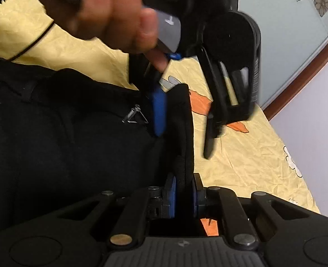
* **the point at column 326, row 166 distance to camera (centimeters):** 87
* **camera proximity the point at column 287, row 214 vs the point at column 322, row 192:** point at column 287, row 214
* **the point at column 295, row 174 depth value (centimeters):** 45
* **the point at column 121, row 19/the point at column 283, row 214 farther from lens:** point at column 121, row 19
* **the point at column 283, row 214 / the point at column 326, row 166 distance (centimeters):** 116
